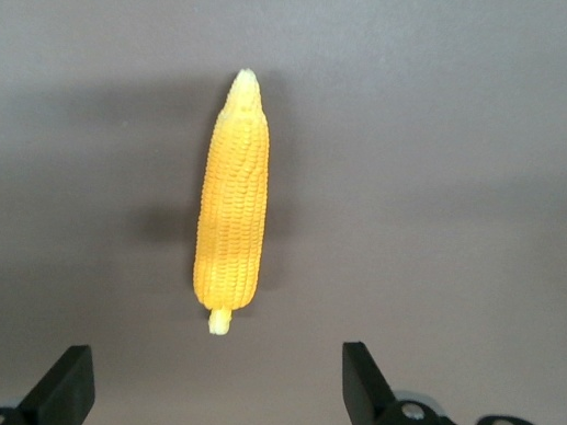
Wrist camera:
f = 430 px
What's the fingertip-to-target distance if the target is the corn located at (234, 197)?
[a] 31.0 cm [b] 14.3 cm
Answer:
[b]
